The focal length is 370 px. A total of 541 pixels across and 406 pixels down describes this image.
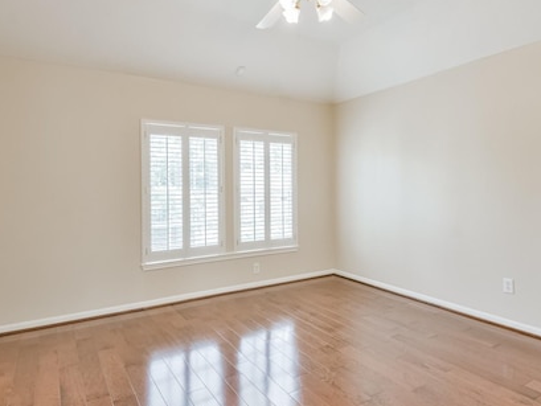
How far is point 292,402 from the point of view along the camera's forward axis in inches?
90.2

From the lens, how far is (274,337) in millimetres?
3295

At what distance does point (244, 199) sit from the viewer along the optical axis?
469cm

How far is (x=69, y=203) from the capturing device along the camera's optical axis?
12.2ft

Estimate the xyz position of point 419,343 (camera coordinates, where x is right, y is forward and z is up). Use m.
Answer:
(1.26, 3.09, -1.17)

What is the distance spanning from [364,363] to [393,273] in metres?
1.94

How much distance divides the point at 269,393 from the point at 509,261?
2476 millimetres

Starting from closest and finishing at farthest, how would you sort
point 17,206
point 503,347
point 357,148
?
point 503,347 < point 17,206 < point 357,148

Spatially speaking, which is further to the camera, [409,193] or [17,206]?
[409,193]

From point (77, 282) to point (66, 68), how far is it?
2.11 metres

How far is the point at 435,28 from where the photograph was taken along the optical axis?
11.1 ft

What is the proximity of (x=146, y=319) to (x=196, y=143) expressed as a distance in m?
1.97

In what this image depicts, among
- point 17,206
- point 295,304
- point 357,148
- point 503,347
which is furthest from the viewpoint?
point 357,148

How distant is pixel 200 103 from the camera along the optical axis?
4.36m

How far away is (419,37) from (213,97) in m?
2.37

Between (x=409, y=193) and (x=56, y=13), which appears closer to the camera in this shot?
(x=56, y=13)

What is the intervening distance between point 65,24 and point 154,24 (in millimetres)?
730

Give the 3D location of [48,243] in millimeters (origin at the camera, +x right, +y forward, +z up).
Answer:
(-2100, 3650, -382)

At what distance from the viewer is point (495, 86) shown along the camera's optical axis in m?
3.34

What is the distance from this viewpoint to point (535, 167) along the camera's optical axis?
3.08m

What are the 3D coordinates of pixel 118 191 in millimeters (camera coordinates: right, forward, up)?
(-1577, 3951, 131)

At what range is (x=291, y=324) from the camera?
3588 mm

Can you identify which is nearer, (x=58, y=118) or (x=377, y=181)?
(x=58, y=118)
